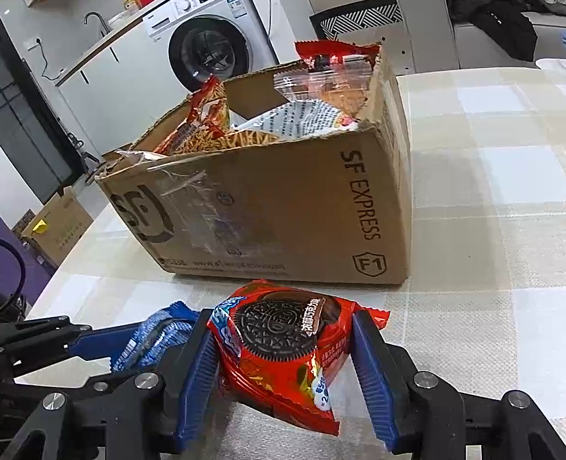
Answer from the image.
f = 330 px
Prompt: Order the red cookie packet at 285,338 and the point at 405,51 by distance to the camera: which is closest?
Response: The red cookie packet at 285,338.

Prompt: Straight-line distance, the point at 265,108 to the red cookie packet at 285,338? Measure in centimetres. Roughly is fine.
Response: 25 cm.

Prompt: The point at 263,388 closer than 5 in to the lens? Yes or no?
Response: Yes.

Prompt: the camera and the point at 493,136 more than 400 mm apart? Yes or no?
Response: No.

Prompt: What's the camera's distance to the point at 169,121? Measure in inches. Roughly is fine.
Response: 11 in.

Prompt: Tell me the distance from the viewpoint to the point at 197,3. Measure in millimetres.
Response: 1484 mm.

